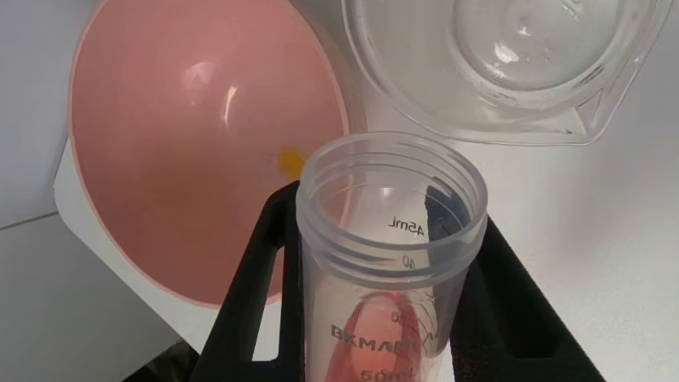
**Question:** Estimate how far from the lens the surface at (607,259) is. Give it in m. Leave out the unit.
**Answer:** 0.238

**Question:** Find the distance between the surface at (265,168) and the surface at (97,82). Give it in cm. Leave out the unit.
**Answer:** 9.4

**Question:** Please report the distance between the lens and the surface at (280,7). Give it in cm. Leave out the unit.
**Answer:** 21.2

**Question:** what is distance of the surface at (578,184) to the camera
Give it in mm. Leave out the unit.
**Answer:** 237

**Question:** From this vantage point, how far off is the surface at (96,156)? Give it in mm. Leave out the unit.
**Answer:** 263

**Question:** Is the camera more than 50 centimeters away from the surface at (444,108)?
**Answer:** no

